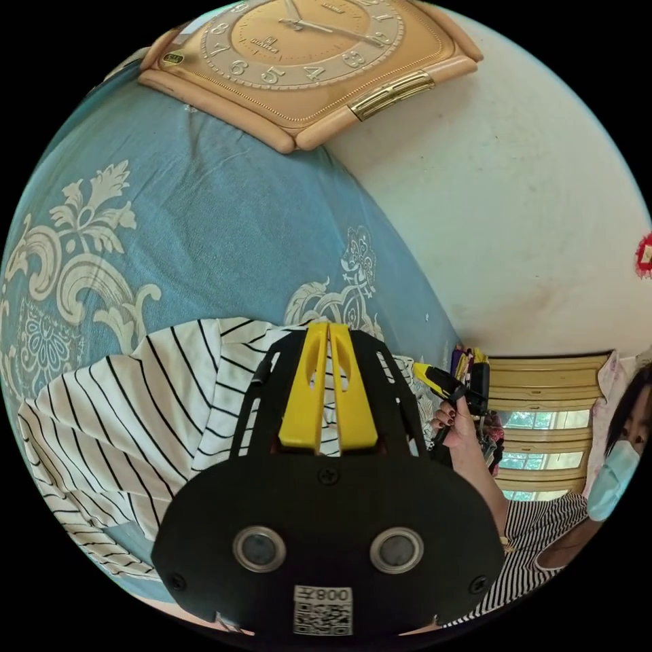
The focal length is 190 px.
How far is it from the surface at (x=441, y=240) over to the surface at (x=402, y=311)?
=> 215 mm
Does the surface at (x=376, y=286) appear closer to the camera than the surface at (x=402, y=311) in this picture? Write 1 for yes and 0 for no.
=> 1
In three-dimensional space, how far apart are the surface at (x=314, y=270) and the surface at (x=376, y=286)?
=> 140 mm
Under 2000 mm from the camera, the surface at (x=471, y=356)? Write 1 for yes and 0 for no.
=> 1
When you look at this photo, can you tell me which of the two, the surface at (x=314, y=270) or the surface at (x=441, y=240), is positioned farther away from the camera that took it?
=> the surface at (x=441, y=240)
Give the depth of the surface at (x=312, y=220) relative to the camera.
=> 222 mm
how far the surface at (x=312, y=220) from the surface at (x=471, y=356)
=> 992 mm
